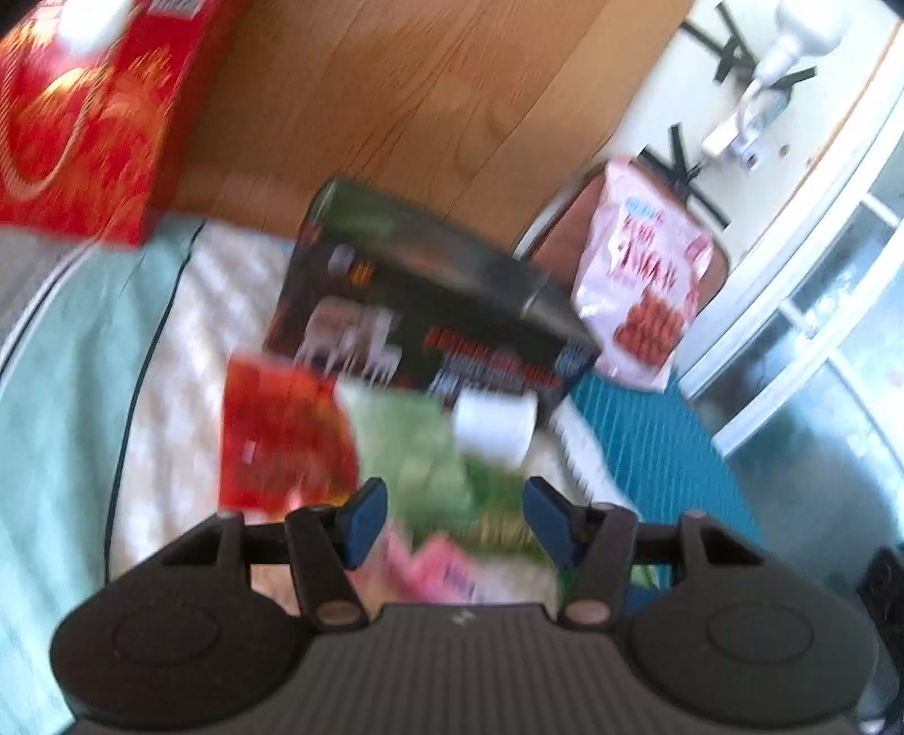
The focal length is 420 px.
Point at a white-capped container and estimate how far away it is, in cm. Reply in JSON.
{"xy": [495, 424], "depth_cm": 24.6}
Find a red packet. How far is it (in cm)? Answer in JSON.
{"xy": [283, 436], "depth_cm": 18.1}
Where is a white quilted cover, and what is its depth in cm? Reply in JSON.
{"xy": [187, 351], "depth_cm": 18.9}
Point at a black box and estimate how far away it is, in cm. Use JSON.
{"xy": [418, 306], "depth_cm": 22.2}
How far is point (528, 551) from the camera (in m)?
0.214
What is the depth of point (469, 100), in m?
0.308
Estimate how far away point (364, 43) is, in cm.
24.7
